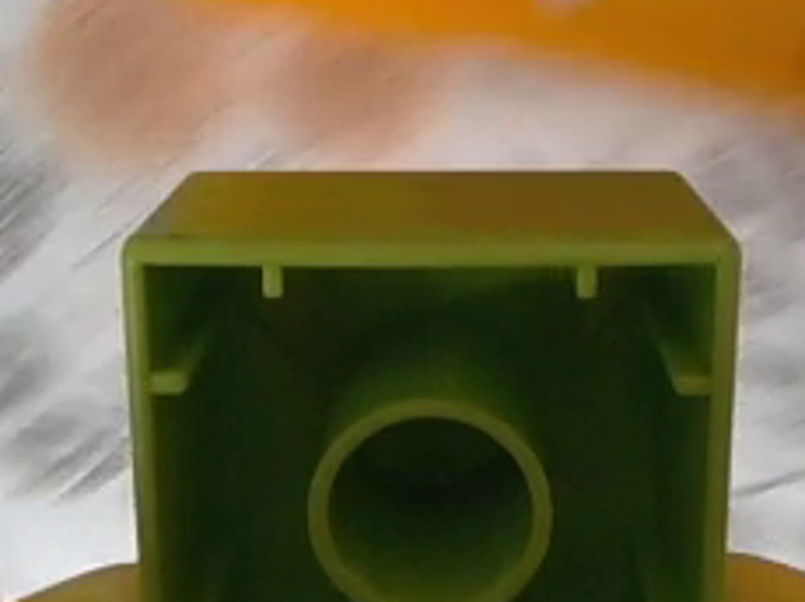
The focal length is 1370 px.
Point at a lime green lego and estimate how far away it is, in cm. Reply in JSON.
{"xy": [432, 397], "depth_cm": 7.8}
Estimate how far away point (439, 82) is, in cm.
24.9
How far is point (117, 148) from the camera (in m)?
0.25
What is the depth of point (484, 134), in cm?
24.7
